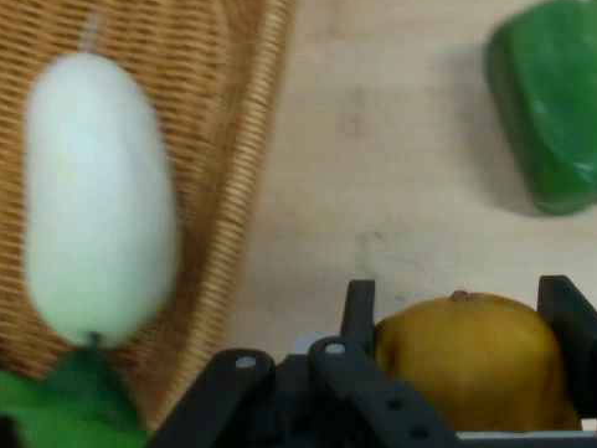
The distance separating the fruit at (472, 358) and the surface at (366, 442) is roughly 2.0 in.
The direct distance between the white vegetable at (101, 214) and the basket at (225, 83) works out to 3.7 in.
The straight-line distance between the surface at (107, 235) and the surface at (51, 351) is 3.1 in.
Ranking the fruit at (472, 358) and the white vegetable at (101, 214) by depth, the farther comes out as the white vegetable.
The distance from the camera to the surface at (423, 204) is 12.8 in.
